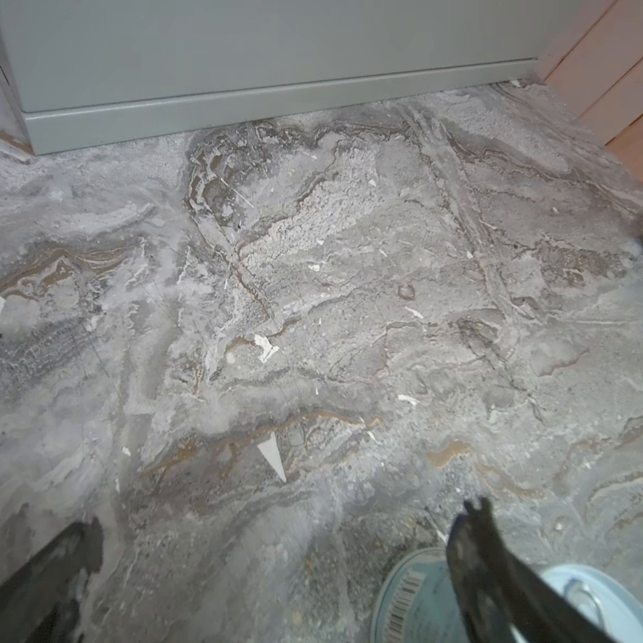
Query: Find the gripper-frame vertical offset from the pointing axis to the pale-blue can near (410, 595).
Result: You'd move 5.9 centimetres down.
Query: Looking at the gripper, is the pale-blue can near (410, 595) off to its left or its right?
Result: Looks like right.
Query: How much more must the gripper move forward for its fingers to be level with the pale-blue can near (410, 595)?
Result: Approx. 1.9 centimetres.
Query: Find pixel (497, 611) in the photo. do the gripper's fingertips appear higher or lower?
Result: In the photo, the gripper's fingertips appear higher than pixel (497, 611).
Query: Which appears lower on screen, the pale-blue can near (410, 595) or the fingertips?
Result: The pale-blue can near (410, 595) is lower in the image.
